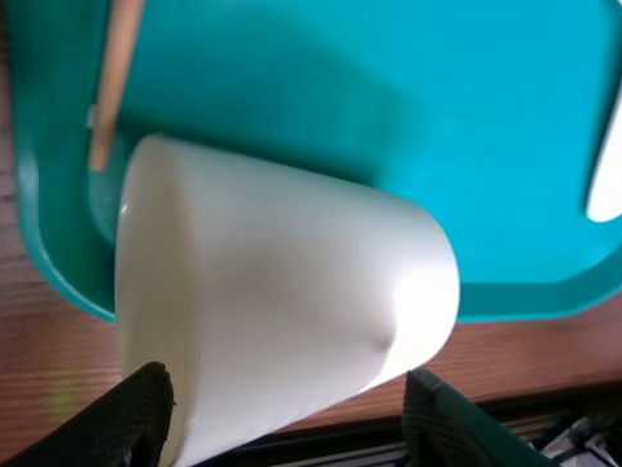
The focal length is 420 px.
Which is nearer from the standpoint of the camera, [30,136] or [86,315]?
[30,136]

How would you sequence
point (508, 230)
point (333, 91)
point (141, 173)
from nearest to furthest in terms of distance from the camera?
point (141, 173), point (333, 91), point (508, 230)

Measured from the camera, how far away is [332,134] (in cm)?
13.6

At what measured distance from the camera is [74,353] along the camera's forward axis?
0.163m

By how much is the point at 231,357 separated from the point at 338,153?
84 mm

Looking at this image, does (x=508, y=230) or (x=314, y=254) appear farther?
(x=508, y=230)

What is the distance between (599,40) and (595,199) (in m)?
0.076

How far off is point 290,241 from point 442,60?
0.081 meters

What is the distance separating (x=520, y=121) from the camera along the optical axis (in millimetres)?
160

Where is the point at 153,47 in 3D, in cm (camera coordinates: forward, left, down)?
(10.2, 3.9, -4.6)

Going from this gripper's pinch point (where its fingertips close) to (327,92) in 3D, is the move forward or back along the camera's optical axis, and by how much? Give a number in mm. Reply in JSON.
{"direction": "forward", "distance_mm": 31}

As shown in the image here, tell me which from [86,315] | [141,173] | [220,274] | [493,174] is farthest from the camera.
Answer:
[493,174]

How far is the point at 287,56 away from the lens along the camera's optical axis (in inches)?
4.54

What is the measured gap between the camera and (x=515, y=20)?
0.132 m

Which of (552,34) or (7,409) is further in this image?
(7,409)

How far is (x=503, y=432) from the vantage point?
0.066 meters

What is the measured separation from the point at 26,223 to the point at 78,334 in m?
0.069

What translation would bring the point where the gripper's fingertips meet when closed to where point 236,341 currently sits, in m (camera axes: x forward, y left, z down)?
(-0.014, 0.008, -0.013)

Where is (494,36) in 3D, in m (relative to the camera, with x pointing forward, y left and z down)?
(0.133, -0.057, -0.061)

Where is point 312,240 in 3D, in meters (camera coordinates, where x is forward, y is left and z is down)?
(0.097, 0.000, 0.002)

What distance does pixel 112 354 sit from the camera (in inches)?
6.72

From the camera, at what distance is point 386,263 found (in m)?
0.110

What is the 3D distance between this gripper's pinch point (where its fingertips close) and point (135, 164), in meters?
0.066

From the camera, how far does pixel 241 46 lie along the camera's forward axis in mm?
109

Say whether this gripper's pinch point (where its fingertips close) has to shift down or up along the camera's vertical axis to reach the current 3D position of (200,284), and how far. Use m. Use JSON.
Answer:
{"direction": "up", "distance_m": 0.024}

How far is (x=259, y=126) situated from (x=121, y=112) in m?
0.039
